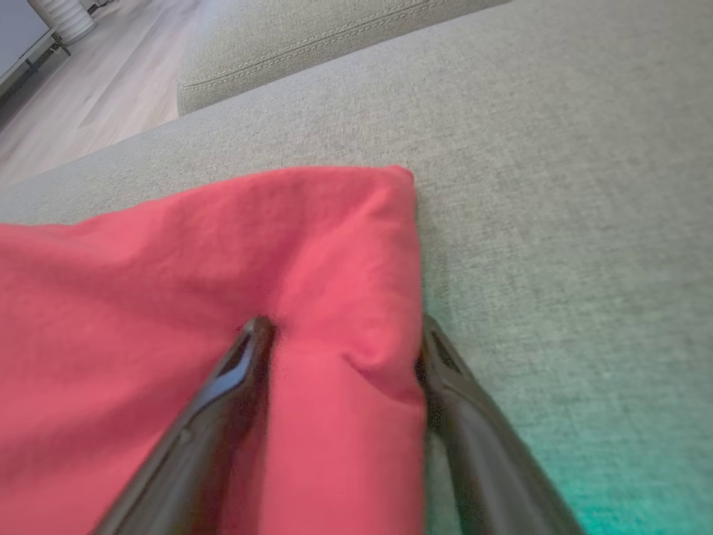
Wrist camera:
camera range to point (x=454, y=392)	7.5cm
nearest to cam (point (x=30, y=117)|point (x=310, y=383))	point (x=310, y=383)
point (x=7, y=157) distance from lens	155.3cm
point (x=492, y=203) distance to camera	11.4cm
